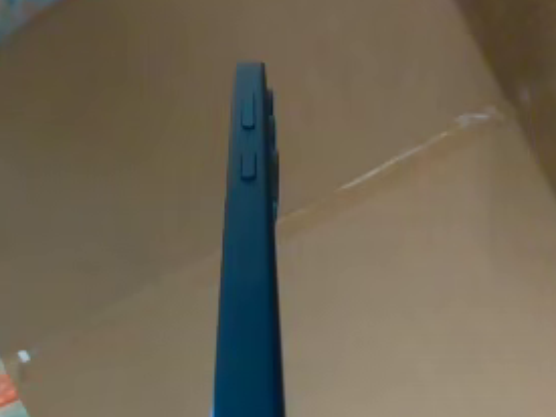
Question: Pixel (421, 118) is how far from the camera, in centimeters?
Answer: About 80.3 centimeters from the camera.

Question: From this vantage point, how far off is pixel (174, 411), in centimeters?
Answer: Looks like 87.4 centimeters.

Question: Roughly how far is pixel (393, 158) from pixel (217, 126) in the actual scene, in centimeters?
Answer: I get 22.5 centimeters.

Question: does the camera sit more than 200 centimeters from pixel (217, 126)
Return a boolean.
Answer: false

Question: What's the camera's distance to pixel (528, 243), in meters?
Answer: Pixel (528, 243) sits about 0.785 meters away.

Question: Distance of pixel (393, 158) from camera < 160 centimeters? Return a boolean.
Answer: true

